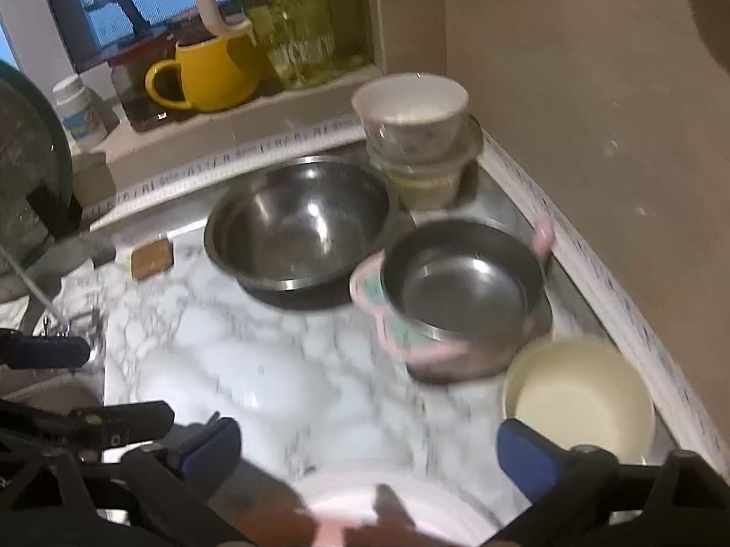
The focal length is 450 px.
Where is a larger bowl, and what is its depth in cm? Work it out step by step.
Location: (294, 225)
Endpoints: (205, 243), (396, 204)
Span in pixels = √((396 − 205)² + (243 − 204)²) = 195 px
Physical span ≈ 18.1 cm
Depth = focal length × physical span / span in pixels = 450 × 18.1 / 195 = 41.8 cm
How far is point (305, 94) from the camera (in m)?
0.427
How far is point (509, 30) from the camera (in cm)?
31.1
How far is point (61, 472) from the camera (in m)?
0.067
